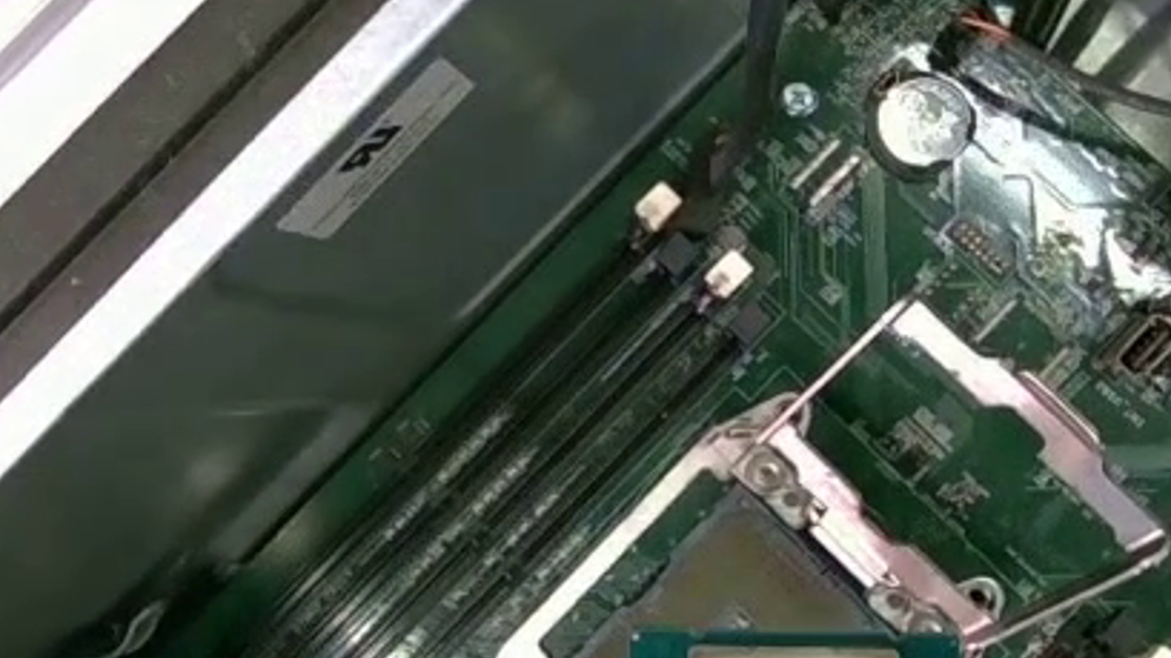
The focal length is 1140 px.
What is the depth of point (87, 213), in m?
0.10
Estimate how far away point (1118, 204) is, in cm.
24.7
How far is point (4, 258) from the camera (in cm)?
10.5
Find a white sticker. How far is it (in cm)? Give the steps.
Position in the image: (359, 187)
Edge pixels: (301, 233), (457, 69)
Size in the image = √((457 − 301)² + (233 − 69)²) = 226 px
Actual size ≈ 3.0 cm
Depth = focal length × actual size ÷ size in the image = 1140 × 3.0 ÷ 226 = 15.1 cm
